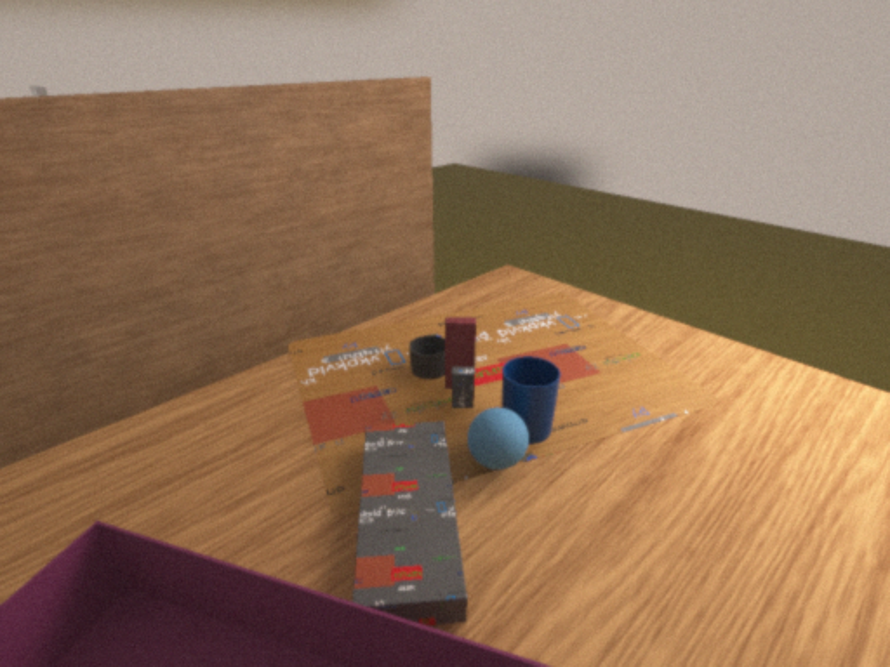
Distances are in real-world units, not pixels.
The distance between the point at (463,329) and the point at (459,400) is 94 mm.
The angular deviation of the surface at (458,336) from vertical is 0 degrees.
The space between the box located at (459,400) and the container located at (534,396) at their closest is 43 mm.
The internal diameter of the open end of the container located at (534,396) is 64 mm.
